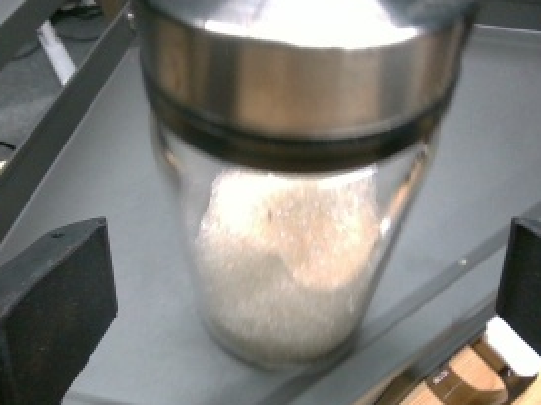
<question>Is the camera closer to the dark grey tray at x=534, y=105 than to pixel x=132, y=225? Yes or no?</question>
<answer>no</answer>
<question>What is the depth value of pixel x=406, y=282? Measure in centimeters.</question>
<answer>Its depth is about 16.7 centimeters.</answer>
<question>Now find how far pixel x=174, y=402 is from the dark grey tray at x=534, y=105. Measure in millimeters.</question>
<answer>They're about 229 millimeters apart.</answer>
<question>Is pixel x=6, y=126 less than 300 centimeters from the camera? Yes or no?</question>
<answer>yes</answer>
